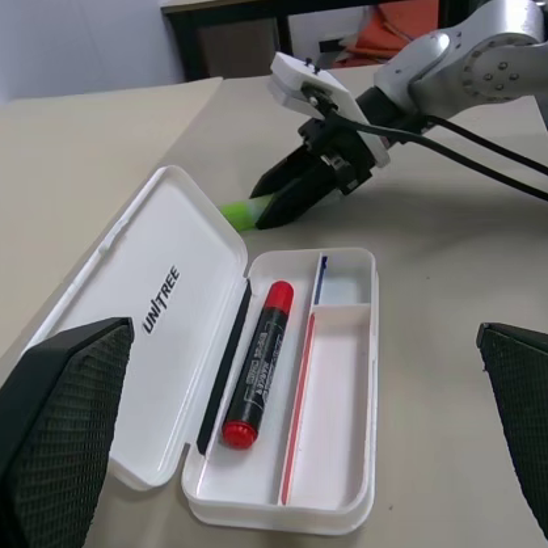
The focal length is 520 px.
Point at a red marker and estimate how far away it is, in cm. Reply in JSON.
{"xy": [244, 414], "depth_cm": 26.6}
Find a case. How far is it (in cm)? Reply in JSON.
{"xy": [165, 270], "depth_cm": 29.2}
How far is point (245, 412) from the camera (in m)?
0.27
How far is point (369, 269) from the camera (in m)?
0.36
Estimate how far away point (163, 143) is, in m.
0.62
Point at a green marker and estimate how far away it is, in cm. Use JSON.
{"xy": [241, 215], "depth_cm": 43.2}
